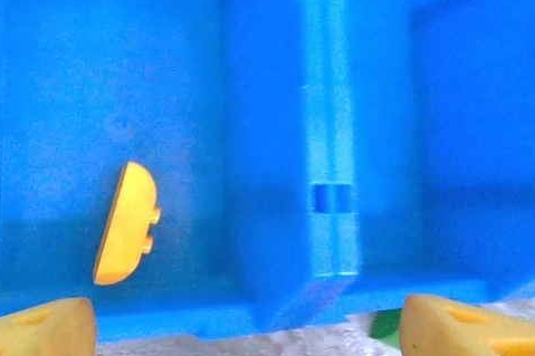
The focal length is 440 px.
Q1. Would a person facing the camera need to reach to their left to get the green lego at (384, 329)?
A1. Yes.

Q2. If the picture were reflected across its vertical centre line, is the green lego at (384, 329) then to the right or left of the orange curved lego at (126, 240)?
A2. Left.

